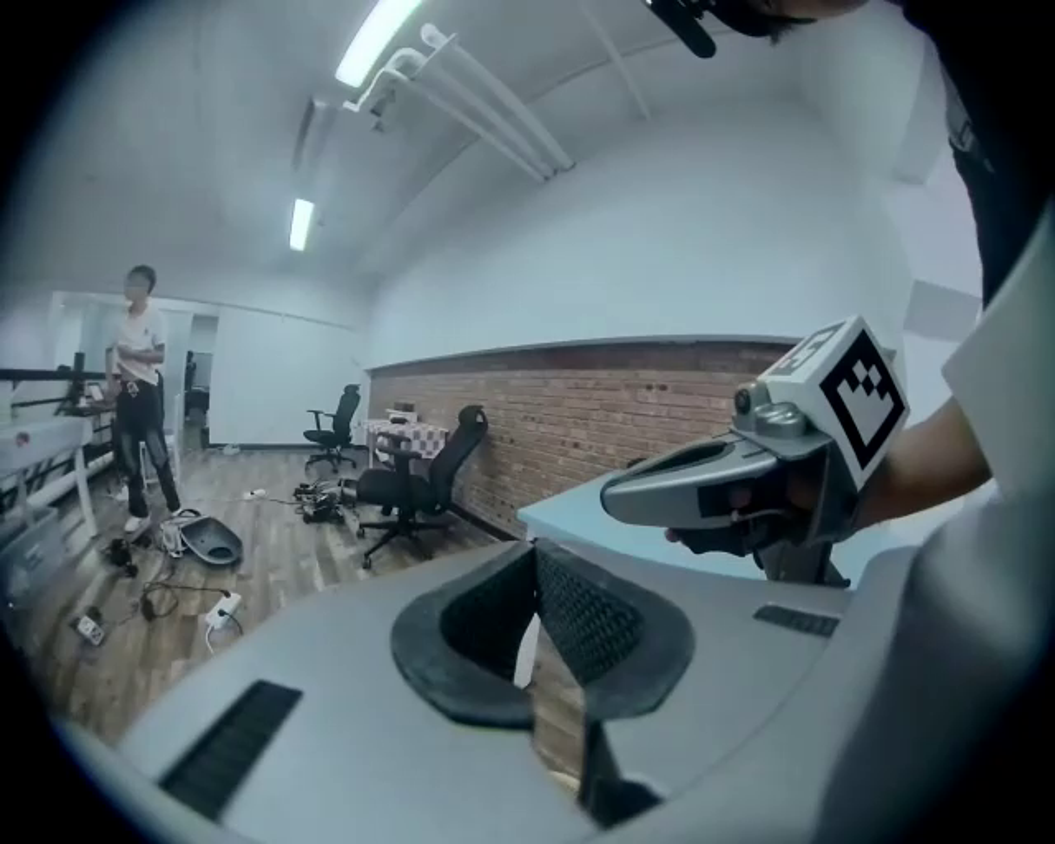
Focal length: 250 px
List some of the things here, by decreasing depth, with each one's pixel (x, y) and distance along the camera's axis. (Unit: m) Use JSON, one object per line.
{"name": "black office chair", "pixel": [332, 442], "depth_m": 2.759}
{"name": "checkered tablecloth", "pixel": [426, 439], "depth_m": 2.089}
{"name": "black office chair", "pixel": [396, 488], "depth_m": 1.367}

